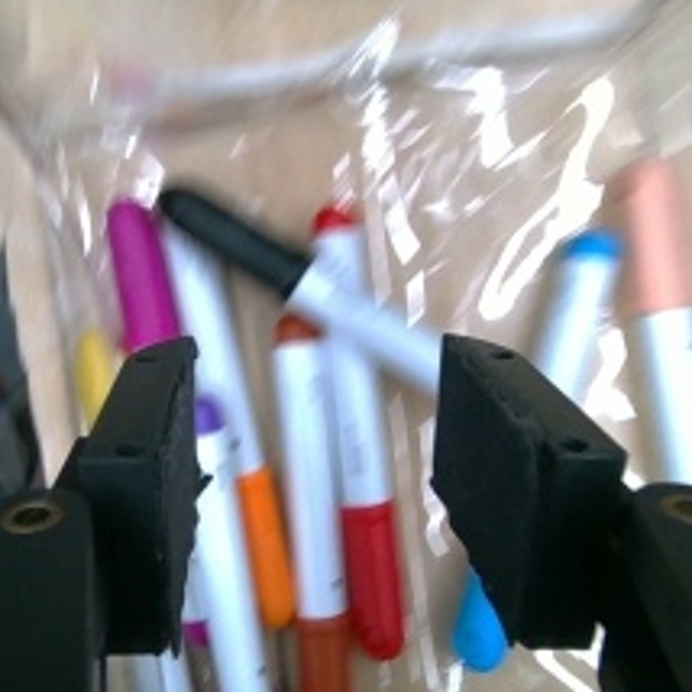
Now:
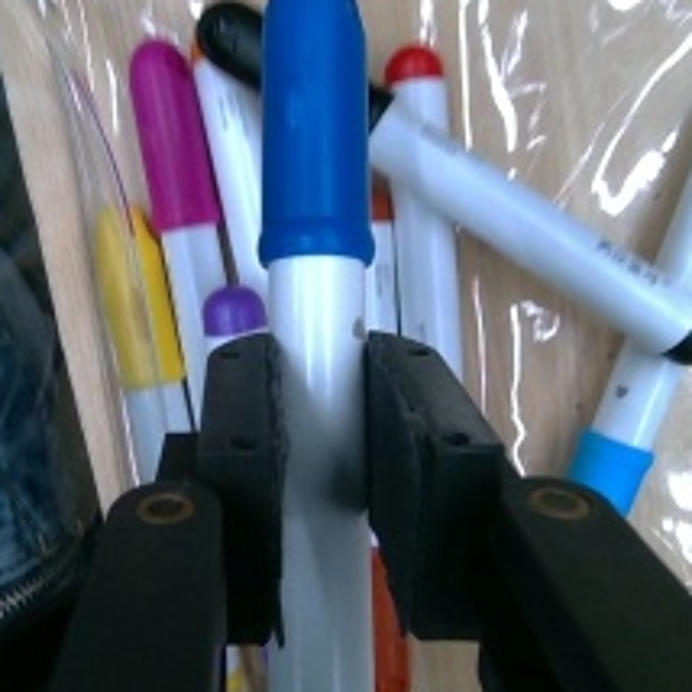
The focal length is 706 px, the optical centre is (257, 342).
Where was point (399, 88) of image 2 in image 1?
[320, 242]
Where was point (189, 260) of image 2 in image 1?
hidden
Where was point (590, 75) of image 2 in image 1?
[470, 226]
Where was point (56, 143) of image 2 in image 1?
[40, 276]
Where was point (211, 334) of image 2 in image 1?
hidden
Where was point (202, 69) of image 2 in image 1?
[166, 225]
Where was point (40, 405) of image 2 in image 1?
hidden
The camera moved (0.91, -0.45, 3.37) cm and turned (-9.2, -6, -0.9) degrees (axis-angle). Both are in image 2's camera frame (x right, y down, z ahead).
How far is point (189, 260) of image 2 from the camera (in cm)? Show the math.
In image 1: hidden, so can't triangulate
Estimated depth ≈ 17.3 cm
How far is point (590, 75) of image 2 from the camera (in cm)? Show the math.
In image 1: (470, 226)
Lens distortion: small
Corrected for the turn = (470, 226) rotated by (9.2, 6, 0.9) degrees = (568, 102)
Parallax in y = 102 − 75 = 27 px
Pixels from centre = 102 − 342 = -240 px
Depth = (focal length × move down − pixels from centre × move ahead) ÷ parallax = (706 × (-0.45) − (-240) × 3.37) ÷ 27 = (-317.7 − (-808.8)) ÷ 27 = 491.1 ÷ 27 = 18.2 cm
